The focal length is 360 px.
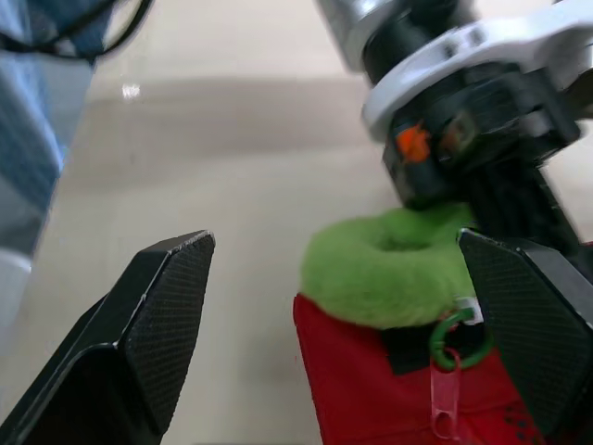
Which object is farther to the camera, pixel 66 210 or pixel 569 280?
pixel 66 210

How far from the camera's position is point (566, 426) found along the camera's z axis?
63mm

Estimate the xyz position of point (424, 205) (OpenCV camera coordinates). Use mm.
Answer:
(49, -6, 136)

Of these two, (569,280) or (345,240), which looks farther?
(345,240)

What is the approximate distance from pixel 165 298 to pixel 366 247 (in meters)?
0.078

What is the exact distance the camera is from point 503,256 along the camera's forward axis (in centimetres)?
8.0

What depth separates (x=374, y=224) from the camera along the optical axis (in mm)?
144

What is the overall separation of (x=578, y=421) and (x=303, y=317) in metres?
0.083

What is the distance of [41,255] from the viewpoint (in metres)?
0.166

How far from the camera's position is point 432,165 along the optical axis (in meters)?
0.129

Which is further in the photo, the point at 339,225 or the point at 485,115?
the point at 339,225

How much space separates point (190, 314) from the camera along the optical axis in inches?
3.26

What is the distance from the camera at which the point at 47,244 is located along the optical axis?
170 millimetres

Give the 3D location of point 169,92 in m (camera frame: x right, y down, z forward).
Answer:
(-0.082, -0.083, 0.236)

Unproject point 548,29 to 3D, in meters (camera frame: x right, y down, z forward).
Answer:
(0.089, -0.067, 0.126)

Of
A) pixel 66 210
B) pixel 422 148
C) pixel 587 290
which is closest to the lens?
pixel 587 290

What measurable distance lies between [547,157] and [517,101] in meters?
0.035

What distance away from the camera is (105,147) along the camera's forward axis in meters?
0.207

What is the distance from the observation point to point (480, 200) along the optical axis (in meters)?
0.121

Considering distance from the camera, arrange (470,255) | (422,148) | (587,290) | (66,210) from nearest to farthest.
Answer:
(587,290), (470,255), (422,148), (66,210)

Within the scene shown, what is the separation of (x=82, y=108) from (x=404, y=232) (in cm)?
20.8

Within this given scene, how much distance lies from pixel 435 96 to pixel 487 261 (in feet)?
0.223
